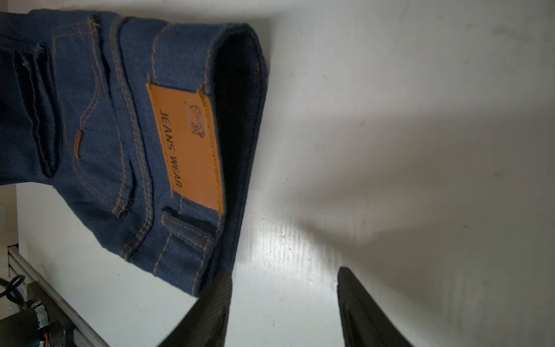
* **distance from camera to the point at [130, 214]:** 7.1in.
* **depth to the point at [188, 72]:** 3.8in.
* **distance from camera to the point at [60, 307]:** 12.6in.
